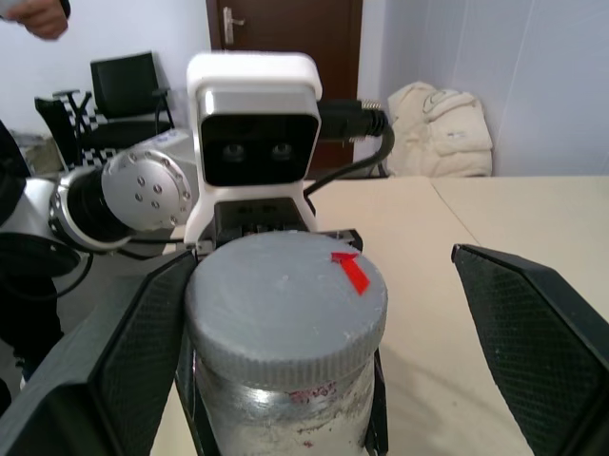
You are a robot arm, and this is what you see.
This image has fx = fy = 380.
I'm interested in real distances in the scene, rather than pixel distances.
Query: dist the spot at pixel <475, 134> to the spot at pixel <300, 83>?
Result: 0.964 m.
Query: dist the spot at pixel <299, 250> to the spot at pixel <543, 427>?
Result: 0.061 m.
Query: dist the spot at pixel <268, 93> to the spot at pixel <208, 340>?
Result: 0.083 m.
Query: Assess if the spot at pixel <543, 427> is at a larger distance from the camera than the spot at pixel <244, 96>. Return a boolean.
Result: False
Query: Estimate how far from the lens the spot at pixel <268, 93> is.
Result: 0.125 m.
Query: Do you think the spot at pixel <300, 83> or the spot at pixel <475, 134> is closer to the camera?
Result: The spot at pixel <300, 83>.
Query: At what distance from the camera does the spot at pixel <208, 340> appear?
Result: 0.077 m.
